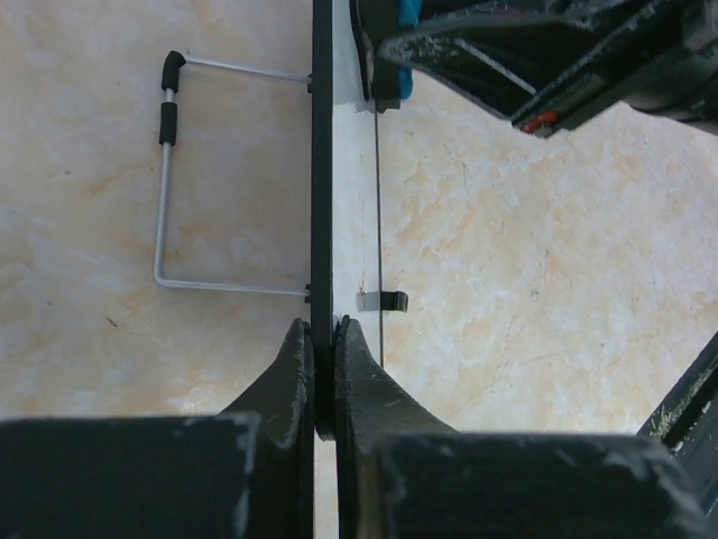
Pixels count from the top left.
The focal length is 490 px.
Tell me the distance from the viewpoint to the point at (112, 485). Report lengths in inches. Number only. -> 1.2
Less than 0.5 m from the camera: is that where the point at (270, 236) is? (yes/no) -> yes
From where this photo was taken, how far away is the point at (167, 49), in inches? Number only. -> 12.4
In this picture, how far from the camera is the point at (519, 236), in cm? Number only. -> 43.2
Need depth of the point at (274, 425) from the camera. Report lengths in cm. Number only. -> 7.3
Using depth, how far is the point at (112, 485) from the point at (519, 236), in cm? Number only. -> 43.4
